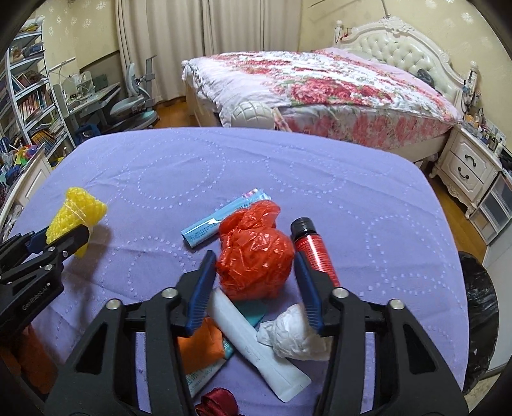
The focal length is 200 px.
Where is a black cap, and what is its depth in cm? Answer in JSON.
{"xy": [303, 226], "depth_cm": 15.1}
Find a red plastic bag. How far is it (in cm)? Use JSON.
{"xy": [256, 256], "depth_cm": 10.8}
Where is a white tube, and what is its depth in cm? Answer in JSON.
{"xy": [288, 373], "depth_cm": 8.7}
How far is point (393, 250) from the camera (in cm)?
14.6
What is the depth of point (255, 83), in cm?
44.4
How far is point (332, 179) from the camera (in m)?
0.211
